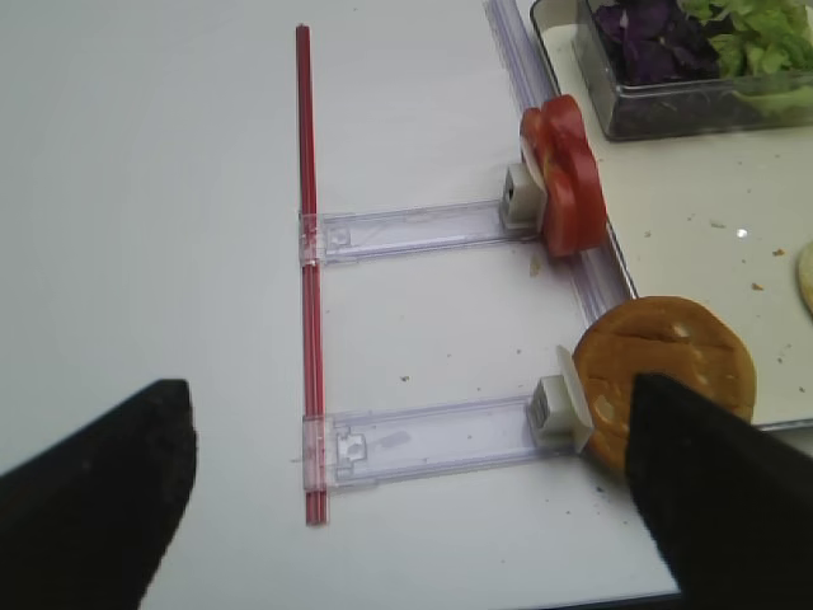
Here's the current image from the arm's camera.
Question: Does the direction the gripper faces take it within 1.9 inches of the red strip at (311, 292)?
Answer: No.

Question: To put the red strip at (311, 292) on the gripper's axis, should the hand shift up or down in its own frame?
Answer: Down.

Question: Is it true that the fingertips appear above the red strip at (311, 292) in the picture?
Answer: No.

